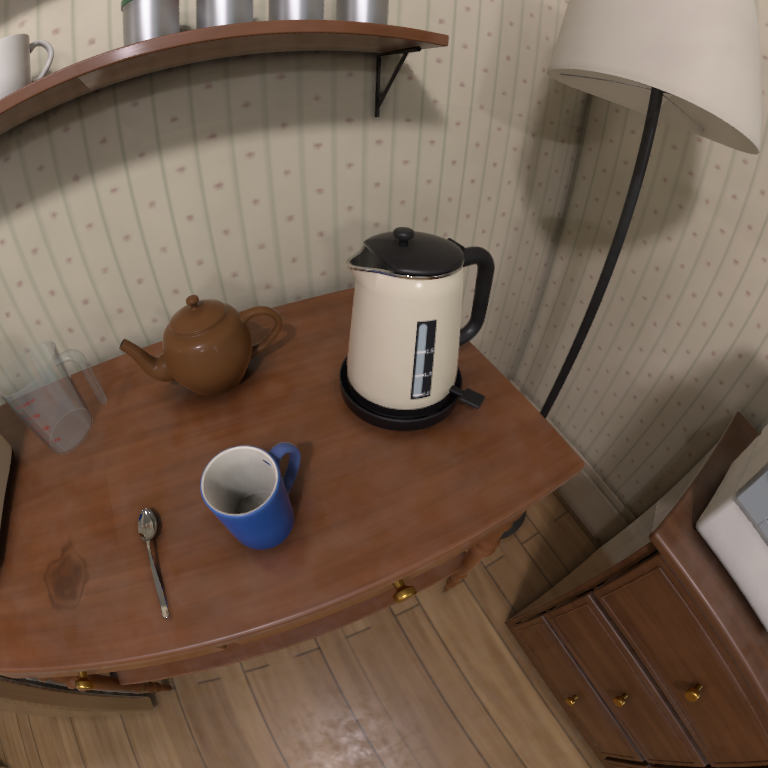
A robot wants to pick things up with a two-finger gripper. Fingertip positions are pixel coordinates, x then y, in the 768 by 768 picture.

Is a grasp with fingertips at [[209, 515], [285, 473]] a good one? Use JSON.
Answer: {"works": true}

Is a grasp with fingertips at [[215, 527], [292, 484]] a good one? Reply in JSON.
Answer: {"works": true}

